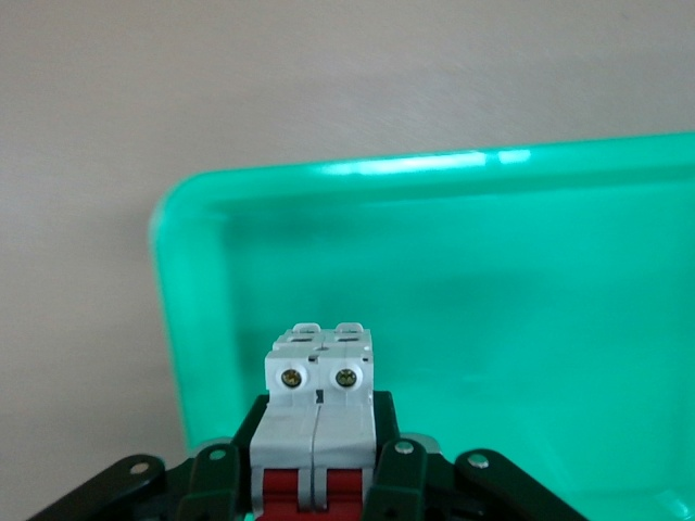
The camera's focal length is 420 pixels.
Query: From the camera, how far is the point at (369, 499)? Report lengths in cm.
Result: 8.8 centimeters.
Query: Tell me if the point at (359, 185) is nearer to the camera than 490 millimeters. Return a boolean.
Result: True
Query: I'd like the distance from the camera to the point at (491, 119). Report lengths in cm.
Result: 22.2 centimeters.
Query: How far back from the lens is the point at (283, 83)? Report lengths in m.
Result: 0.221 meters.
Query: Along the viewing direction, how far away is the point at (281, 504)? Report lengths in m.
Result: 0.115 meters.
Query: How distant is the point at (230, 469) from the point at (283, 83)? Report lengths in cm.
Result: 18.7 centimeters.
